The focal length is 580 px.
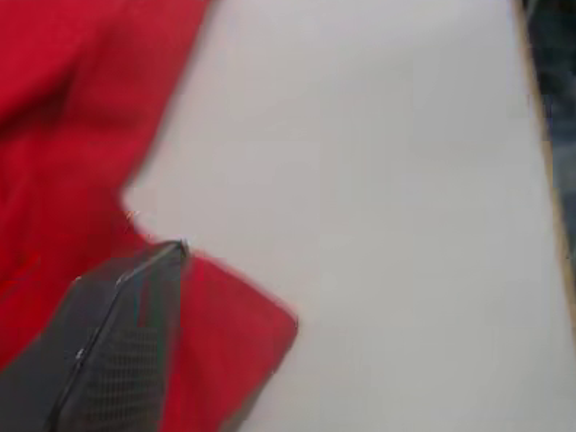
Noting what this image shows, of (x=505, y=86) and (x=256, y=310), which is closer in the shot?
(x=256, y=310)

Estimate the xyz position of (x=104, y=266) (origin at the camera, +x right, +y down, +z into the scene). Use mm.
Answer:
(-26, 7, 82)

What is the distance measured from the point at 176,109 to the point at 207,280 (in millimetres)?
102

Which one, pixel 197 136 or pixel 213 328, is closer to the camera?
pixel 213 328

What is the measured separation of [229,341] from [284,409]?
0.03m

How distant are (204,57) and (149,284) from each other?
0.23m

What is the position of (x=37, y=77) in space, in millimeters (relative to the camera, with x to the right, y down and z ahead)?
(-115, -64, 269)

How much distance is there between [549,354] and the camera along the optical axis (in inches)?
7.11

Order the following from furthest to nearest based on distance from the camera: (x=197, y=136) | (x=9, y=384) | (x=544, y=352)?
1. (x=197, y=136)
2. (x=544, y=352)
3. (x=9, y=384)

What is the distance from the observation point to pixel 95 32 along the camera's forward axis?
289mm

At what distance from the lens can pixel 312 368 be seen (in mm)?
179

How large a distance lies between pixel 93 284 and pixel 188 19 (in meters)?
0.25

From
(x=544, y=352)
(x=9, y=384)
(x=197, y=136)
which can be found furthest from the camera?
(x=197, y=136)

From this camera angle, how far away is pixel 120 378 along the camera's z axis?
0.07 meters

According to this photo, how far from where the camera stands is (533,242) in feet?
0.69

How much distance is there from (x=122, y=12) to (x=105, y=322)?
0.27 m

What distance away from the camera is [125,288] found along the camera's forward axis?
0.246 ft

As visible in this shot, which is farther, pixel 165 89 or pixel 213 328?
pixel 165 89

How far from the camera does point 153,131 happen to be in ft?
0.82

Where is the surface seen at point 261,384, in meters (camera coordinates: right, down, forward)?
(-0.008, 0.051, 0.175)

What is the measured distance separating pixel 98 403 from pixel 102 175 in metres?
0.18

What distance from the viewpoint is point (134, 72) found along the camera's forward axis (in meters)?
0.27

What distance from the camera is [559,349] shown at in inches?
7.16
